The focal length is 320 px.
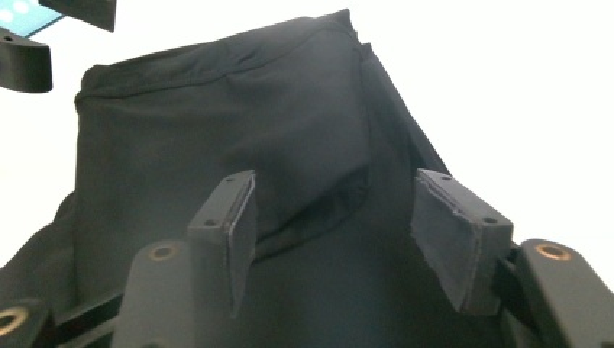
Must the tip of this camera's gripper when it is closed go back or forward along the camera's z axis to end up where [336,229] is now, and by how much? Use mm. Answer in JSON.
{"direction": "forward", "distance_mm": 31}

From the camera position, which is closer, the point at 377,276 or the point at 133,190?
the point at 377,276

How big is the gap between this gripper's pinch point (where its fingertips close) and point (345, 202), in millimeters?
41

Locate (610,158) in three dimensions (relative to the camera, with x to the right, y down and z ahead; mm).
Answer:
(142, -7, 146)

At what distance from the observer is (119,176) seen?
0.188 m

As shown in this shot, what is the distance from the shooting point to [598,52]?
0.181 meters

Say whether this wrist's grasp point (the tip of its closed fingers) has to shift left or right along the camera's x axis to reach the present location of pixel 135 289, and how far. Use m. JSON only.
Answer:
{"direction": "left", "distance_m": 0.039}

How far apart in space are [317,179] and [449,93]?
0.096 m

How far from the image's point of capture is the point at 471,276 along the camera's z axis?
0.070 metres

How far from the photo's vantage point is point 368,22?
231 millimetres

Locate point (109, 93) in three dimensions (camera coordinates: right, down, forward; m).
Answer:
(-0.142, -0.058, 0.225)

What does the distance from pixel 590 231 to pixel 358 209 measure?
9.6 cm

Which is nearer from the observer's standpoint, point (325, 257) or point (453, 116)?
point (325, 257)

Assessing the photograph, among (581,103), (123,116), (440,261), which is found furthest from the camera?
(123,116)

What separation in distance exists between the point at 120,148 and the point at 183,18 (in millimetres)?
145

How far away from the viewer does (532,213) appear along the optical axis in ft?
0.454

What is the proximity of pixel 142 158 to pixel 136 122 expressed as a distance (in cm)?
3.2

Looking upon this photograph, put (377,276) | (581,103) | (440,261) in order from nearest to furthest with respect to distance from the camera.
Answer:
1. (440,261)
2. (377,276)
3. (581,103)

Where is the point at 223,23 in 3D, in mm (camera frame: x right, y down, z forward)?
(-69, -125, 263)

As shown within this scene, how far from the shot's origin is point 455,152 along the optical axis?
16.1 cm

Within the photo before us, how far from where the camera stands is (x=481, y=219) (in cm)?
7.0

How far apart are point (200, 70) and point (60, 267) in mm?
145

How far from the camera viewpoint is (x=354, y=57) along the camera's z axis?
0.666ft

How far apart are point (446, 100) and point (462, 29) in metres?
0.067

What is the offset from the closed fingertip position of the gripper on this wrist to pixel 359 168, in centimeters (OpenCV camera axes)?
(1.8, -0.9, 4.5)

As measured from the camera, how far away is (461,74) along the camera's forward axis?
0.189 meters

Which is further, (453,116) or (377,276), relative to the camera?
(453,116)
